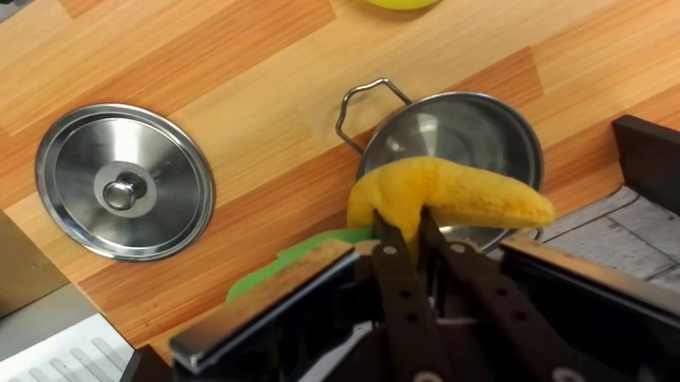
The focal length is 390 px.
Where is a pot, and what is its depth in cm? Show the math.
Position in the image: (473, 128)
Edge pixels: (335, 126), (537, 139)
Apparent span = √((537 - 335)² + (139 - 126)²) = 202 px
Actual span ≈ 10.6 cm
Distance = focal length × actual span / apparent span = 390 × 10.6 / 202 = 20.5 cm
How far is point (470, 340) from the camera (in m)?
0.087
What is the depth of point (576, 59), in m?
0.215
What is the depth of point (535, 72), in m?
0.217
